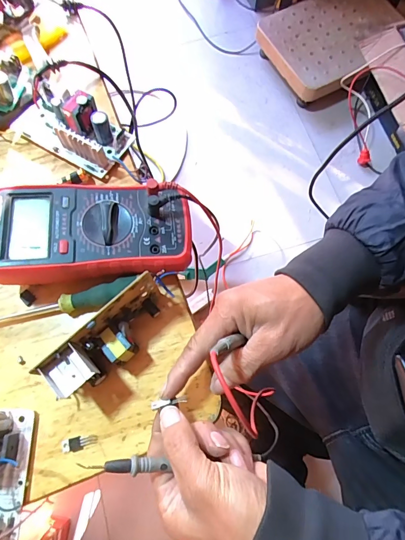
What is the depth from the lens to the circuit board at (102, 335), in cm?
30.3
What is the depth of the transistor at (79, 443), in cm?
30.2
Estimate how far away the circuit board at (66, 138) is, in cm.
37.9
